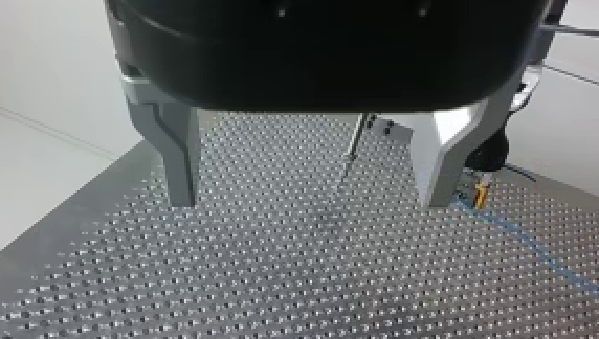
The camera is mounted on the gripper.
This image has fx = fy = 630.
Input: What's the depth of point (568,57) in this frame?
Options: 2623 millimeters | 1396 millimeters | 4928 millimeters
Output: 1396 millimeters
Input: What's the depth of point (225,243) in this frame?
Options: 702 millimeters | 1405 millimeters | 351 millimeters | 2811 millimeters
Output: 702 millimeters
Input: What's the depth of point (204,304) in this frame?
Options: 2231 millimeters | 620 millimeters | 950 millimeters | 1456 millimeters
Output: 620 millimeters
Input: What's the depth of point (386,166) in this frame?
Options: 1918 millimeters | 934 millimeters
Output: 934 millimeters
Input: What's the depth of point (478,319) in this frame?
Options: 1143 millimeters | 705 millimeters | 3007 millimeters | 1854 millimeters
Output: 705 millimeters
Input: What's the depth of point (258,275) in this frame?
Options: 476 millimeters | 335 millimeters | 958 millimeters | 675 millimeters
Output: 675 millimeters
